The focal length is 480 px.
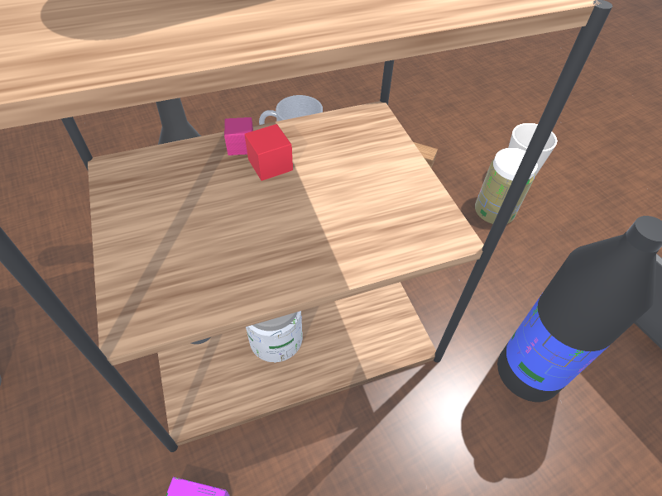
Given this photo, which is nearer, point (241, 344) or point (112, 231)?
point (112, 231)

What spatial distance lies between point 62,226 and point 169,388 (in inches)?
14.72

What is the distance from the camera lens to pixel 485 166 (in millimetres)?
925

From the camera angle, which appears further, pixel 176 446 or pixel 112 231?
pixel 176 446

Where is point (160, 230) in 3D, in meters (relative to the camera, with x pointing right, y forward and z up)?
(-0.172, 0.481, 0.018)

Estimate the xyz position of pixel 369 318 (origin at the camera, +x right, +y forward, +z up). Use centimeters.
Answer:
(5.6, 69.9, -10.4)

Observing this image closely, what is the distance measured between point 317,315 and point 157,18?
49.9 centimetres

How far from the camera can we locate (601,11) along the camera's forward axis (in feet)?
0.926

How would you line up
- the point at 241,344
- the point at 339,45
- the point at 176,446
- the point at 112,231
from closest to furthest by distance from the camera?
the point at 339,45 < the point at 112,231 < the point at 176,446 < the point at 241,344

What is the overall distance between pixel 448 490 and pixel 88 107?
560 mm

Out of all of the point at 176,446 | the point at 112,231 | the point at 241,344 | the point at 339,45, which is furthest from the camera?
the point at 241,344

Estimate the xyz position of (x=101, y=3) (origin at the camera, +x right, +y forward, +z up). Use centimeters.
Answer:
(-13.0, 27.0, 13.9)

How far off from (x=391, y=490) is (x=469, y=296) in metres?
0.253

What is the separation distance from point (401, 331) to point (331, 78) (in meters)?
0.659

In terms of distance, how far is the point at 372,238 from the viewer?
1.579ft

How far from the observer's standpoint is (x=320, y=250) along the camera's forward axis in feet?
1.542

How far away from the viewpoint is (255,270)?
0.454 metres

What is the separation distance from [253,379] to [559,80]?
50.0 centimetres

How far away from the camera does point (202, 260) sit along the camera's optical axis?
0.459 m

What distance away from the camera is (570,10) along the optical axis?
0.280 metres

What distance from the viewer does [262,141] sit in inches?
20.05

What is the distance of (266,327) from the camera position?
0.577 meters

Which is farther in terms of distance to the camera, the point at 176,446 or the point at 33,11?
the point at 176,446
